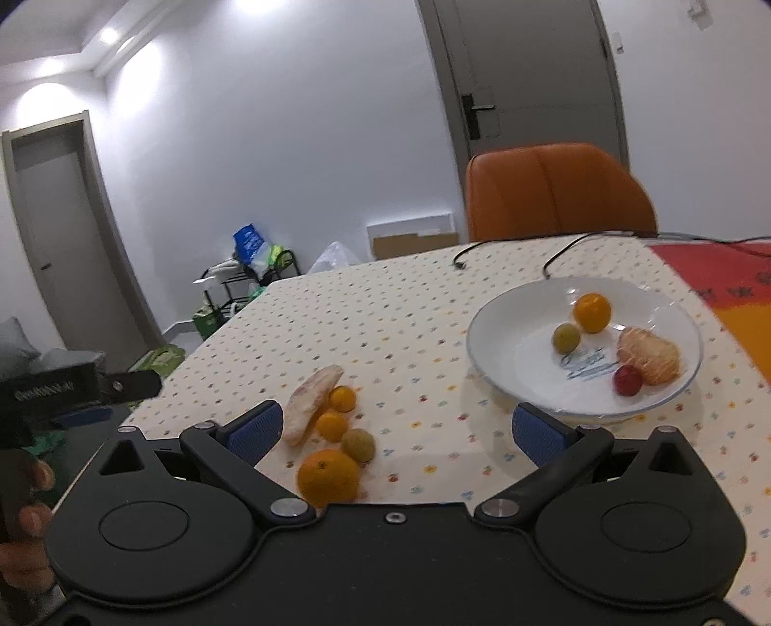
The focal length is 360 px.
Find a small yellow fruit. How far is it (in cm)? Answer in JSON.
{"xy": [341, 396], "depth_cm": 29.4}
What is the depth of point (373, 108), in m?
1.539
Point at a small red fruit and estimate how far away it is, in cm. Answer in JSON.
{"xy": [627, 381], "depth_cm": 22.7}
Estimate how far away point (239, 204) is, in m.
1.918
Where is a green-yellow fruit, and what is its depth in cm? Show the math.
Pixel: (357, 442)
Opposite edges: (344, 434), (374, 455)
Apparent size = √((374 - 344)² + (455 - 434)²) = 37 px
Actual size ≈ 2.6 cm
Distance from the camera = focal length · actual size / apparent size = 360 · 2.6 / 37 = 25.3 cm
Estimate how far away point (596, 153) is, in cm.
66.8
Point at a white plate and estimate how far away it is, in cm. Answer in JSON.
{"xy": [510, 333], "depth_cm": 32.5}
